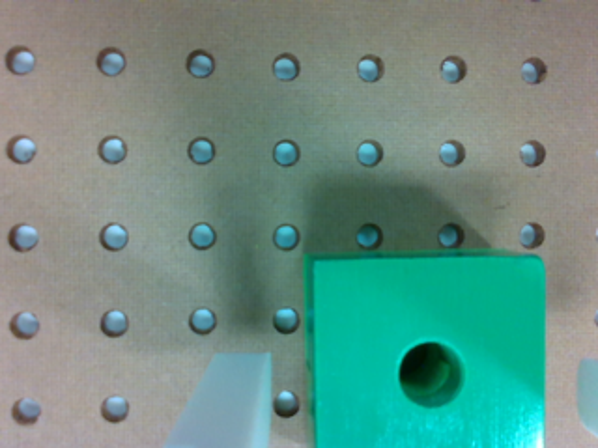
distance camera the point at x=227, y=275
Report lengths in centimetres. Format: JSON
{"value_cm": 16.7}
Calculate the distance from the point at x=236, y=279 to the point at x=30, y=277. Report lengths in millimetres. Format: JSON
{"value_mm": 57}
